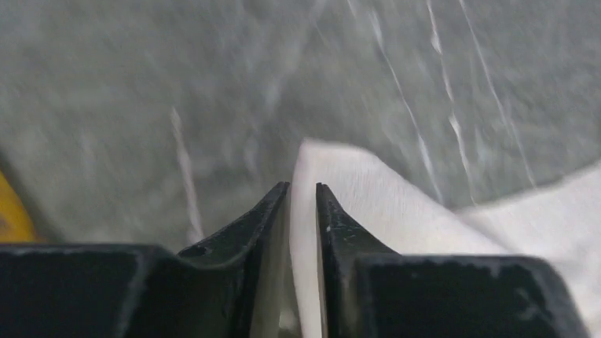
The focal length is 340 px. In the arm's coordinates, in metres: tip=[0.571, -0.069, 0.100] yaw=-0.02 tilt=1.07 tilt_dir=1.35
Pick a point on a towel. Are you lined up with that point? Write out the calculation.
Towel: at (570, 223)
Spot straight below the gripper: (264, 195)
Error right in the image ≈ 0.307 m
Error up in the image ≈ -0.024 m
Image right, in the arm's axes = (cos(yaw), sin(yaw)) = (cos(-0.02), sin(-0.02)) = (1.000, -0.020)
Image up, in the arm's axes = (-sin(yaw), cos(yaw)) = (0.020, 1.000)
Move = error right * image right + error up * image up = 0.307 * (1.000, -0.020) + (-0.024) * (0.020, 1.000) = (0.307, -0.030) m
Goal = tip + move = (0.571, -0.069) + (0.307, -0.030) = (0.878, -0.099) m
Length of the move = sqrt(0.307^2 + (-0.030)^2) = 0.308 m
Lined up (within 0.02 m)? 0.308 >= 0.02, so no
